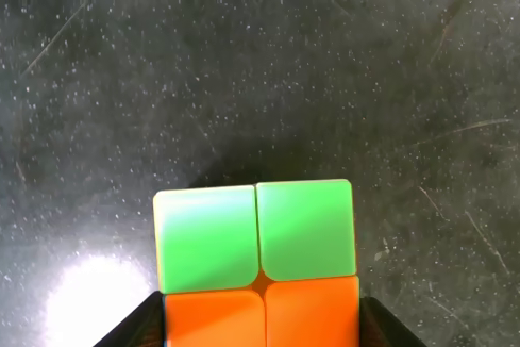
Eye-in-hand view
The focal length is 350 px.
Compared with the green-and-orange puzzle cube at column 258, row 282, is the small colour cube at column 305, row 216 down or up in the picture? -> Up
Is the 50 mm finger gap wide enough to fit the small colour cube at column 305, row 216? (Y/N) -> Y
